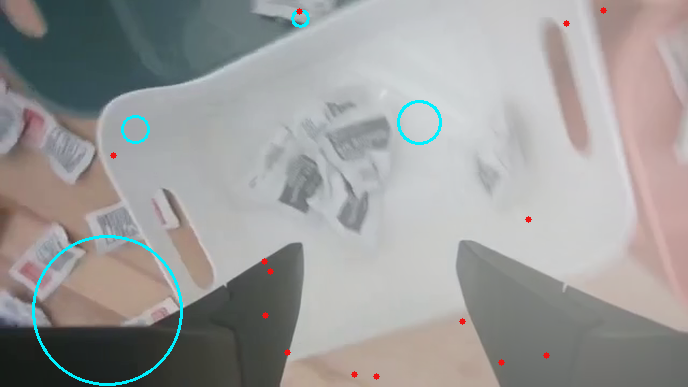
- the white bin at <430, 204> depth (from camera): 21.9cm
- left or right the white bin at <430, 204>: right
